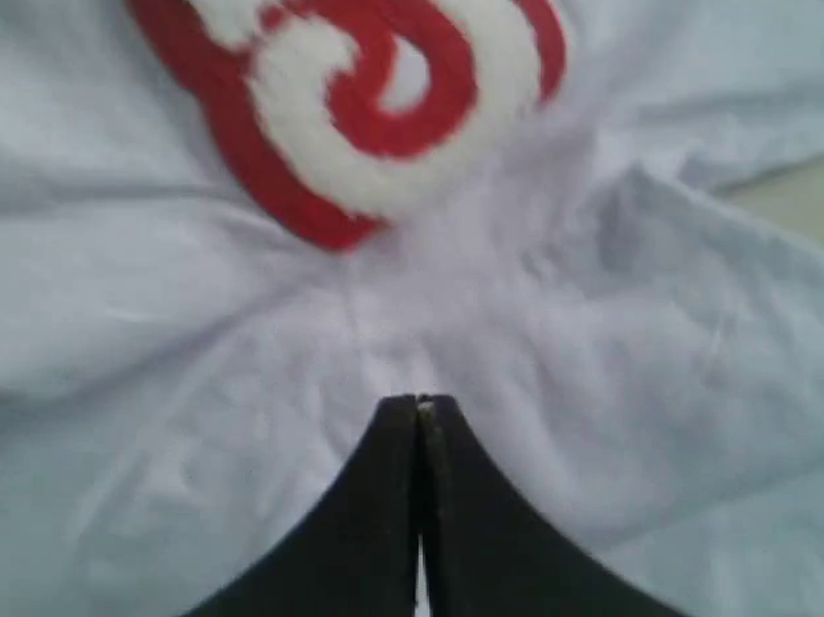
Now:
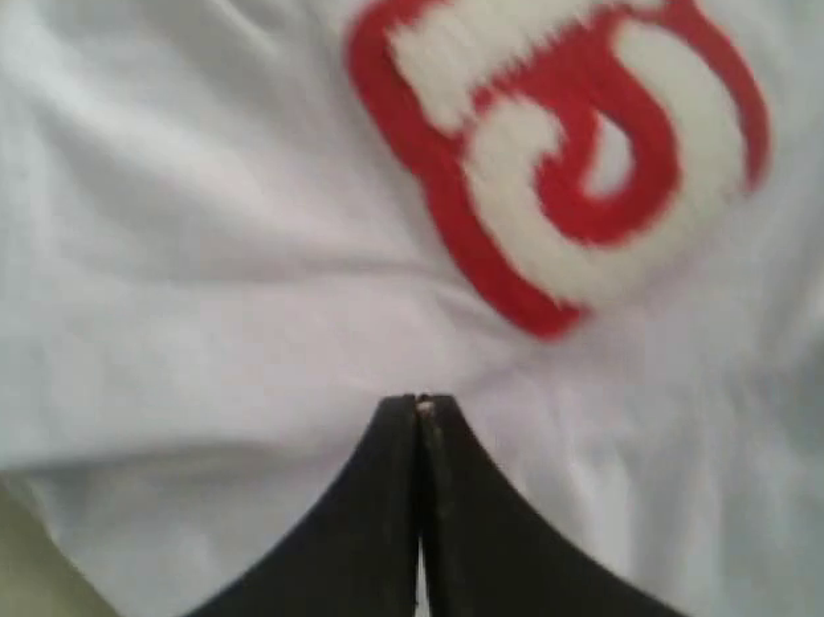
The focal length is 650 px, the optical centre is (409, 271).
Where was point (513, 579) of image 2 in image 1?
on the gripper
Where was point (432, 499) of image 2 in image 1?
on the gripper
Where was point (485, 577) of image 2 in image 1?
on the gripper
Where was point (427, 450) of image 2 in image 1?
on the gripper
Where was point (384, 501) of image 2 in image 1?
on the gripper
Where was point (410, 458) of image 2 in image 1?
on the gripper
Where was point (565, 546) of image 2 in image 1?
on the gripper
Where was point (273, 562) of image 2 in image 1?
on the gripper
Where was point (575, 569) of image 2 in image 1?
on the gripper
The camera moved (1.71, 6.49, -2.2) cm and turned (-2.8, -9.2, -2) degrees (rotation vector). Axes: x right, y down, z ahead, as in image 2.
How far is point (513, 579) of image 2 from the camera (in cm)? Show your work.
In image 1: it moves with the camera, so can't triangulate
Depth ≈ 6.4 cm
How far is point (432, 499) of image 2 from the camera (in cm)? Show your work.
In image 1: it moves with the camera, so can't triangulate
Depth ≈ 8.6 cm
